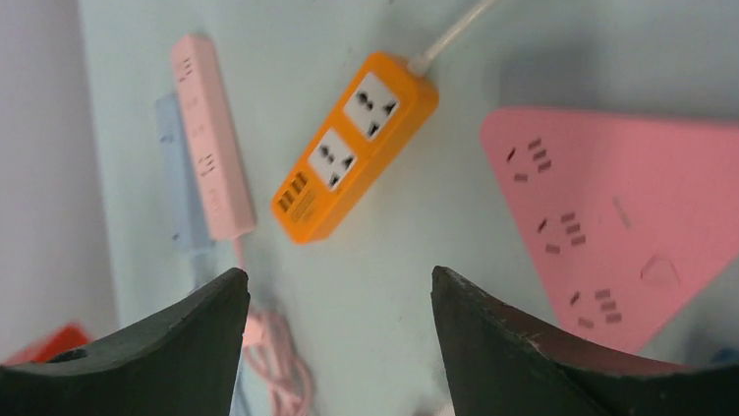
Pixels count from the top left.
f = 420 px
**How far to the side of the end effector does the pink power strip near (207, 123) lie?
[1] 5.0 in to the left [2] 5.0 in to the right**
1

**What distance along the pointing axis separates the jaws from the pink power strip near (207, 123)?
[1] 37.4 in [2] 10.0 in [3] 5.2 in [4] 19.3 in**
2

